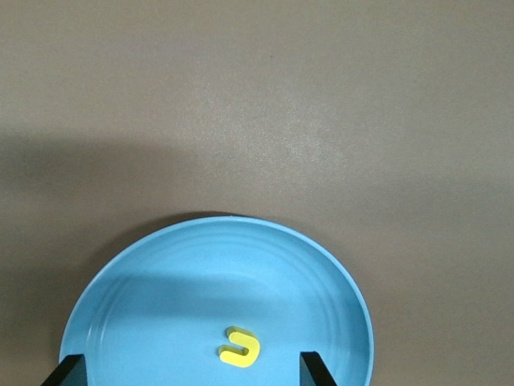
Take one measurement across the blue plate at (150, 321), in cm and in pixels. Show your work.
Physical span ≈ 18.7 cm
Edges: (64, 332), (371, 332)
Span in the image = 371 - 64 = 307 px
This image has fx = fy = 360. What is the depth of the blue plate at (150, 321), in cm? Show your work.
Depth = focal length · physical span / span in the image = 360 · 18.7 / 307 = 21.9 cm
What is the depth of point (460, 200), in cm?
24.5
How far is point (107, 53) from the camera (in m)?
0.21
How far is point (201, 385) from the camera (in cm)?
24.7
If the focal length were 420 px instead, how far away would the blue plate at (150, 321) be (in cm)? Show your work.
Depth = focal length · physical span / span in the image = 420 · 18.7 / 307 = 25.6 cm
